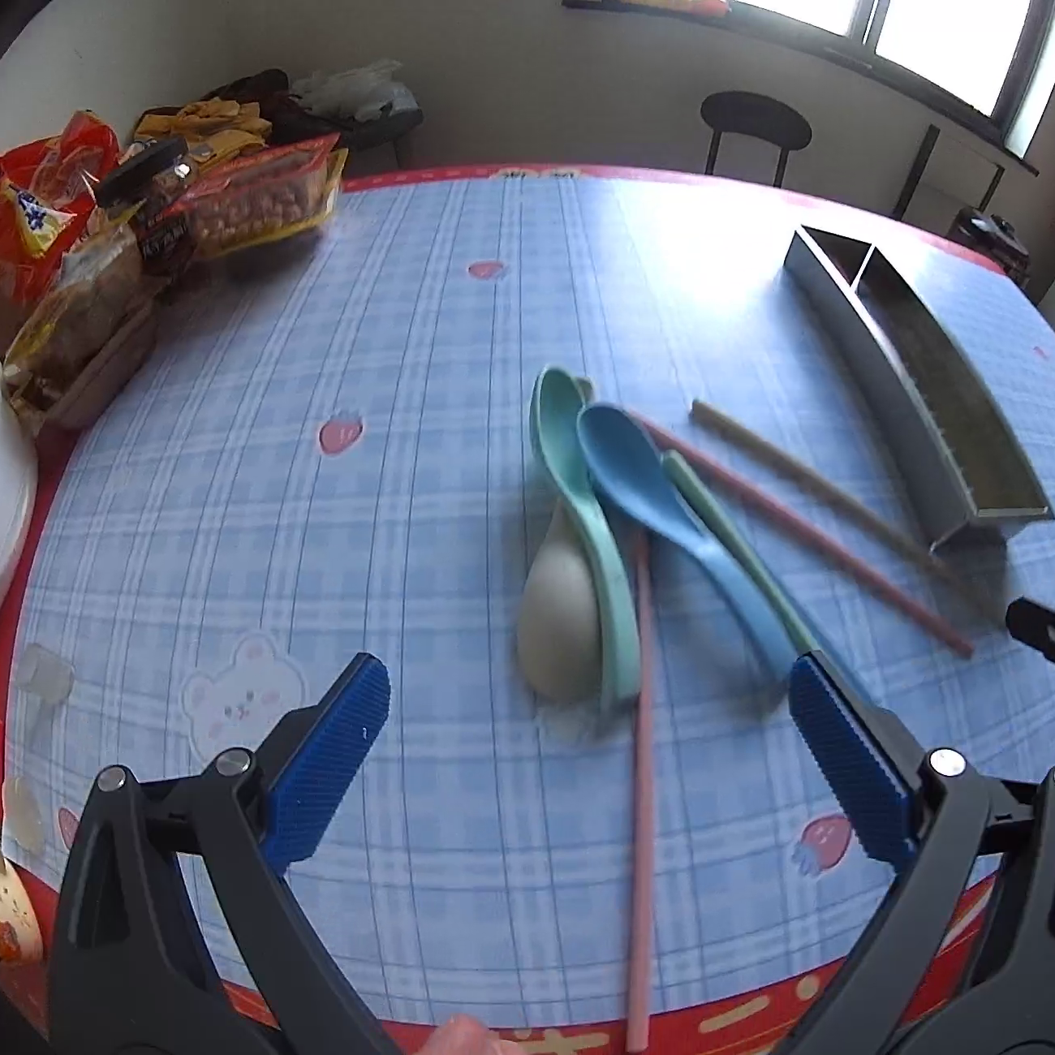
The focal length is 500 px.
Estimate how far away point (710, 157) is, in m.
0.875
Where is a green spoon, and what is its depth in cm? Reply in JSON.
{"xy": [582, 503], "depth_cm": 19.7}
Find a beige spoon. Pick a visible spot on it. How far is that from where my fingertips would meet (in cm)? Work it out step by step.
Where the fingertips would meet: pixel (590, 650), depth ≈ 13.1 cm
Beige spoon: pixel (557, 625), depth ≈ 17.7 cm
Ahead = object depth - fingertip depth = 17.7 - 13.1 = 4.6 cm
Right of the fingertips ≈ -1.2 cm
Down from the fingertips ≈ 0.3 cm
Total distance = sqrt(ahead^2 + right^2 + down^2) = sqrt(4.6^2 + (-1.2)^2 + 0.3^2) = 4.8 cm
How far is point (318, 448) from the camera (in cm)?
22.6
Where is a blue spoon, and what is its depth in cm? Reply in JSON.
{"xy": [639, 488], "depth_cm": 21.8}
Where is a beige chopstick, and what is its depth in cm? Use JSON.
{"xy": [794, 471], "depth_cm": 24.5}
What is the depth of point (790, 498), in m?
0.237
